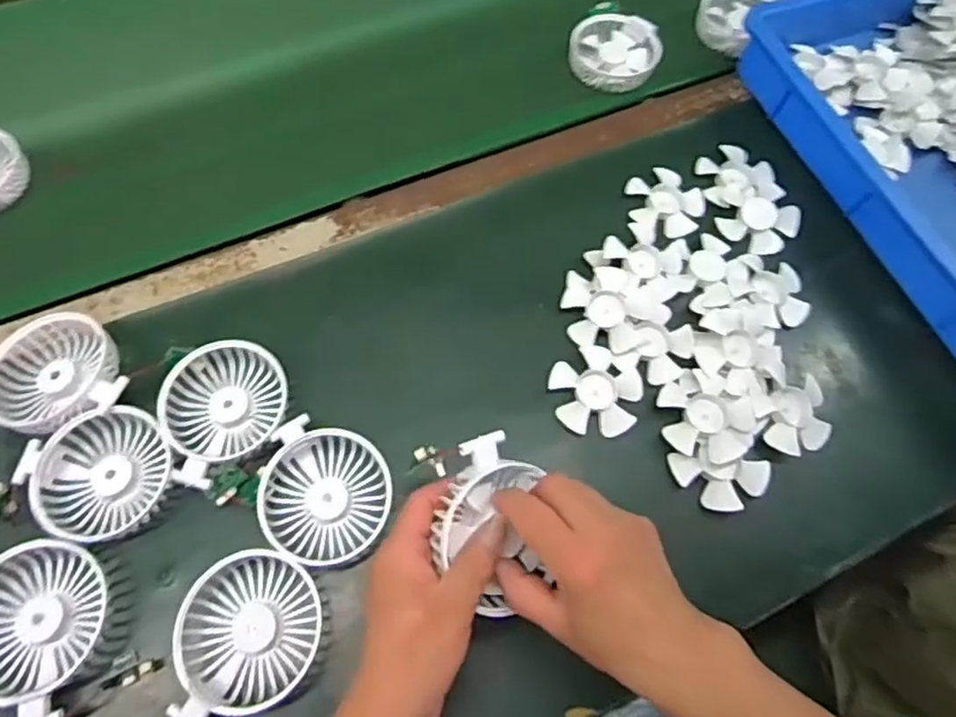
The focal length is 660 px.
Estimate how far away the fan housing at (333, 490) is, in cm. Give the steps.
Opposite edges: (325, 428), (325, 569)
Real size ≈ 10.2 cm
Size in the image = 569 - 428 = 141 px
Depth = focal length · real size / size in the image = 660 · 10.2 / 141 = 47.7 cm
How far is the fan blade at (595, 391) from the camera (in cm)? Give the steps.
Opposite edges: (548, 388), (643, 388)
Real size ≈ 7.7 cm
Size in the image = 643 - 548 = 95 px
Depth = focal length · real size / size in the image = 660 · 7.7 / 95 = 53.5 cm
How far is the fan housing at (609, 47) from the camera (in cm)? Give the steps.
Opposite edges: (568, 52), (663, 52)
Real size ≈ 10.1 cm
Size in the image = 663 - 568 = 95 px
Depth = focal length · real size / size in the image = 660 · 10.1 / 95 = 70.2 cm
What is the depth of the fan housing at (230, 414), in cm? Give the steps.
Opposite edges: (204, 344), (204, 489)
Real size ≈ 10.8 cm
Size in the image = 489 - 344 = 145 px
Depth = focal length · real size / size in the image = 660 · 10.8 / 145 = 49.2 cm
